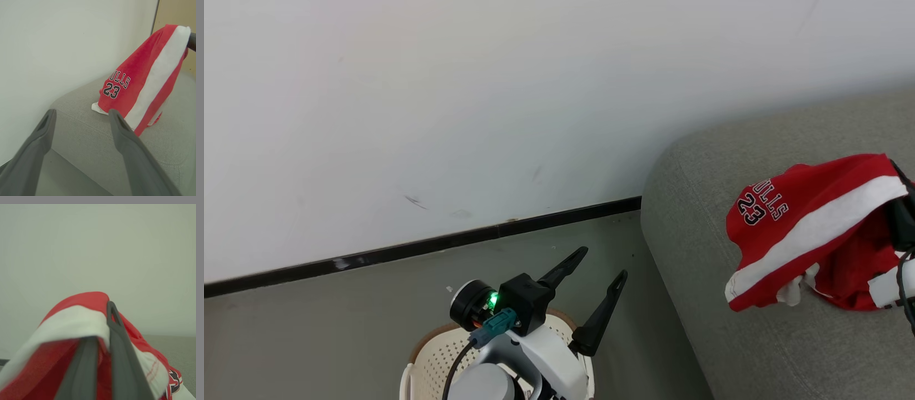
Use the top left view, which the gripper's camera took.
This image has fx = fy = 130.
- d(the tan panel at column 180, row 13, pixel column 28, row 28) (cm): 159.1
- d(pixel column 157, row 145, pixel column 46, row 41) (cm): 54.9
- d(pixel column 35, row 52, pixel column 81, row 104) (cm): 28.2
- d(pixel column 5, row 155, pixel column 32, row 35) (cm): 54.2
